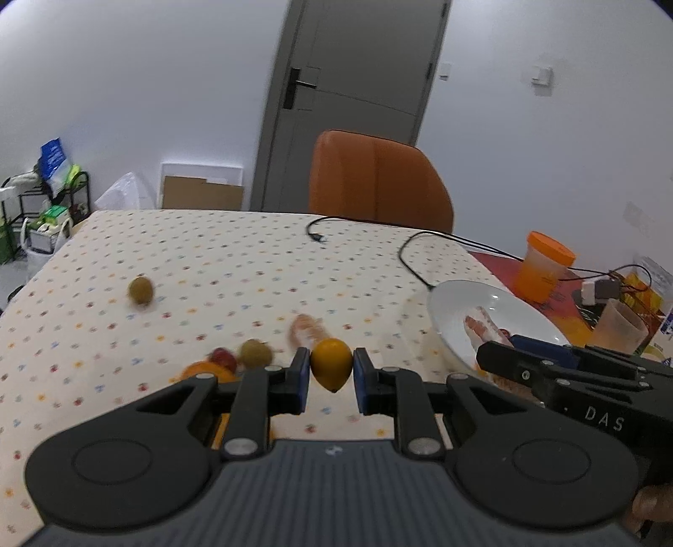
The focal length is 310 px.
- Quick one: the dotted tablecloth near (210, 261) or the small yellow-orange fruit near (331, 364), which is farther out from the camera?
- The dotted tablecloth
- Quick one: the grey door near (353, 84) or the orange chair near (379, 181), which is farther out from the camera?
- The grey door
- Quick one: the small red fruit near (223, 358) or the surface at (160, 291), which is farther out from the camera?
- The surface at (160, 291)
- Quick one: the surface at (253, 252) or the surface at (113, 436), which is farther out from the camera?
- The surface at (253, 252)
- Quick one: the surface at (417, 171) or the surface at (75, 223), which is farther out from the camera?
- The surface at (75, 223)
